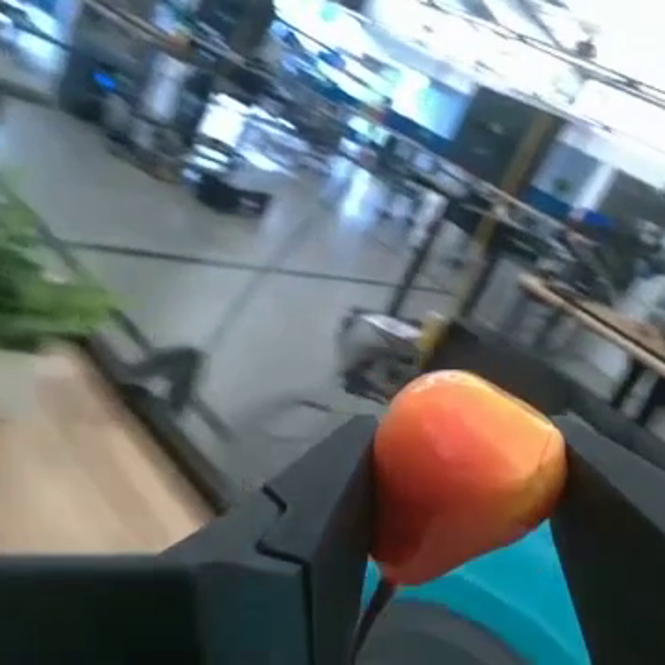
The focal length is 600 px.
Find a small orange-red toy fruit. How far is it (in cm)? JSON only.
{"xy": [462, 468], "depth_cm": 8.2}
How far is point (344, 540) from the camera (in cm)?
7.6
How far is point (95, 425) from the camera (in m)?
0.512
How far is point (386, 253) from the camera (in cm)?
515.6
